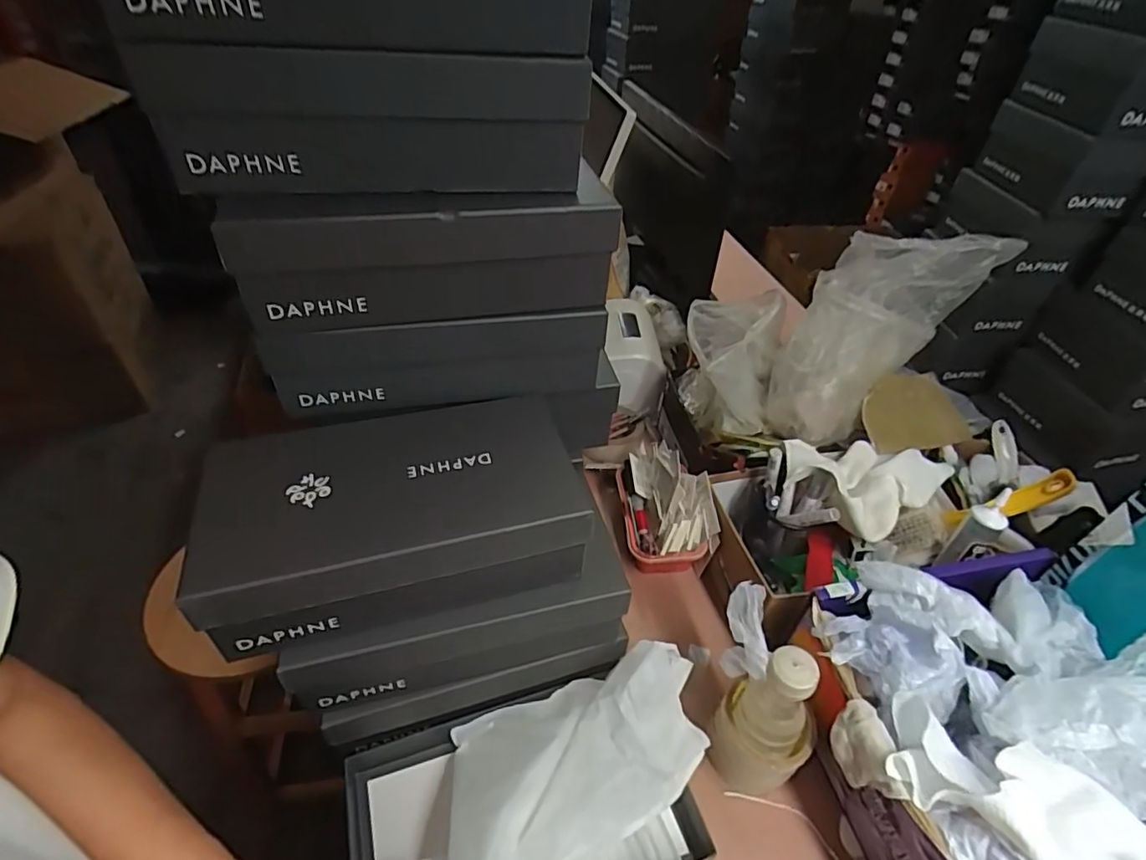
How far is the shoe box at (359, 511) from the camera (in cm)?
50.5
